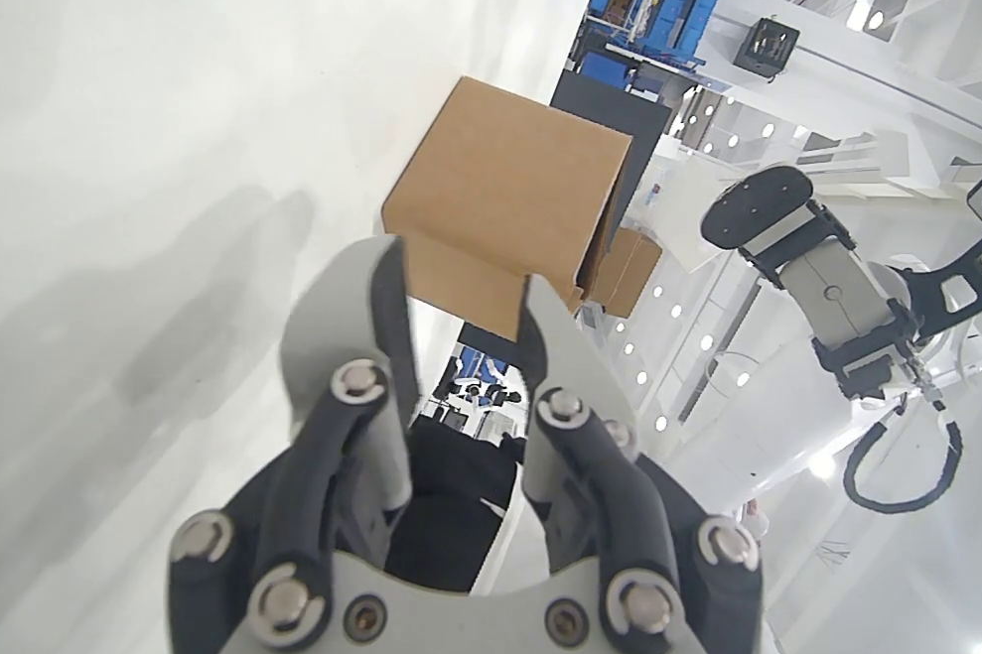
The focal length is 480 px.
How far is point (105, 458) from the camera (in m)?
0.092
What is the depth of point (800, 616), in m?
6.499
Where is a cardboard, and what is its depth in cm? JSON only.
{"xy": [508, 190], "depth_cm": 18.1}
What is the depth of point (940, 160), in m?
6.027
